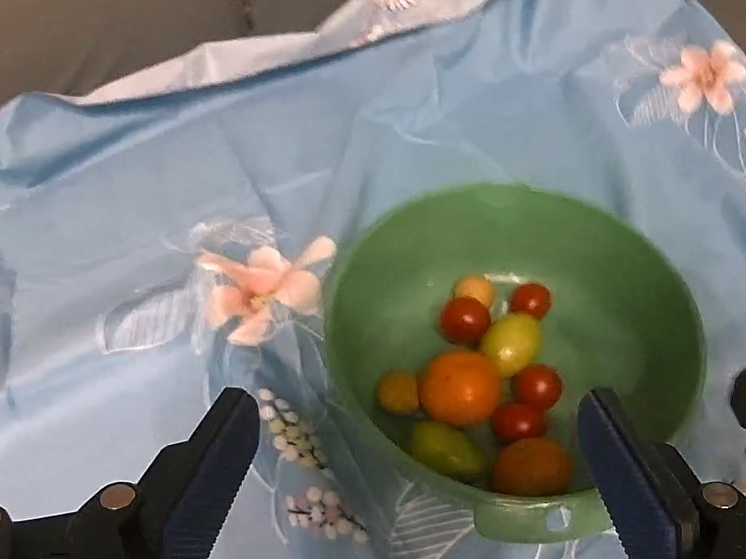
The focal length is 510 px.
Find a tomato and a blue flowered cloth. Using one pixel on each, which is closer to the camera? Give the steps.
Tomato: at (536, 387), depth ≈ 28.2 cm
Blue flowered cloth: at (29, 294), depth ≈ 32.3 cm
Compare the depths: 28.2 < 32.3
Answer: tomato
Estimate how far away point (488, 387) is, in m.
0.271
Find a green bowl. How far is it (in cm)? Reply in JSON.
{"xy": [623, 324], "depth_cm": 31.7}
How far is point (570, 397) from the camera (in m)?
0.299
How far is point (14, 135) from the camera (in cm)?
37.3
